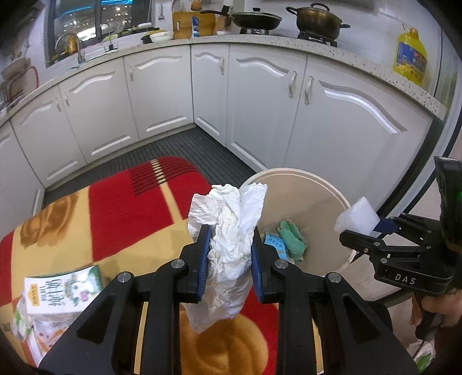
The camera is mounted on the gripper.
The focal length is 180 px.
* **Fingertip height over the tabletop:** 69 mm
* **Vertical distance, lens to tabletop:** 187 mm
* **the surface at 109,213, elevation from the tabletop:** 0 mm
